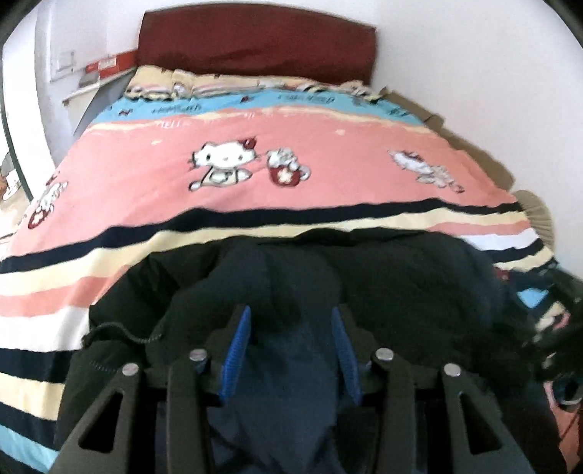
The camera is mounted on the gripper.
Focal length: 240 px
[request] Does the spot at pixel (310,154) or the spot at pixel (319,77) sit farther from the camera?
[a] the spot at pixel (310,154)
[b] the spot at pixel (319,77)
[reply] b
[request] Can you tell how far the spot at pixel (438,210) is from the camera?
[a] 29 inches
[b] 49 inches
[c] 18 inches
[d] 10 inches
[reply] c
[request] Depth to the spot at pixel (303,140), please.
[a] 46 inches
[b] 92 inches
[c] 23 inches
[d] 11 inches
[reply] c
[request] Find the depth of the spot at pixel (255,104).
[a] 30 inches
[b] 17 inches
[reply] a
